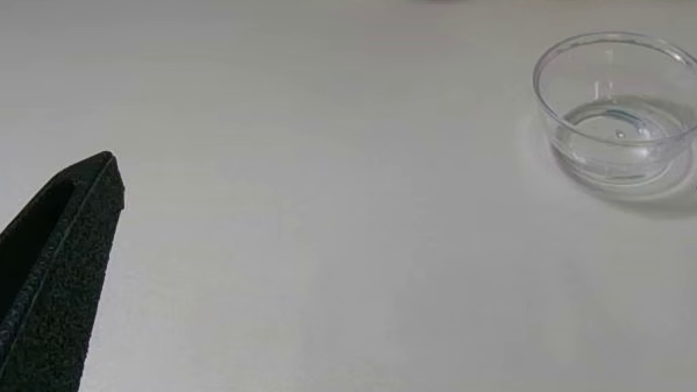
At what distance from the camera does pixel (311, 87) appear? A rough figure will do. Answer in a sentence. It's roughly 450 mm from the lens.
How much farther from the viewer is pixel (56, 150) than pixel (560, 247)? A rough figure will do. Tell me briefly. About 80 mm.
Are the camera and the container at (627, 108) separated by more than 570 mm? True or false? false
